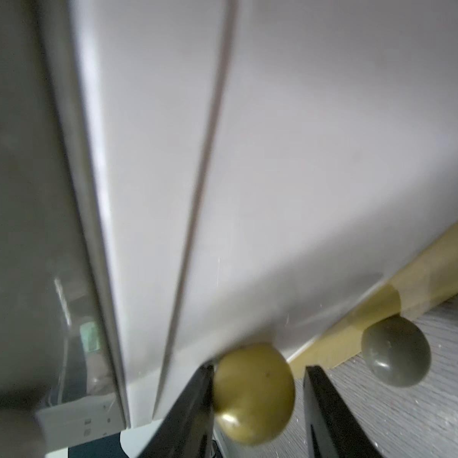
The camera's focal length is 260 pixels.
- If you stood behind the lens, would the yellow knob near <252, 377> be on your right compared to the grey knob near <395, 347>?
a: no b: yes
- a
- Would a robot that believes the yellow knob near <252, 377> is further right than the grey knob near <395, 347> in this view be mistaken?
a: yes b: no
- a
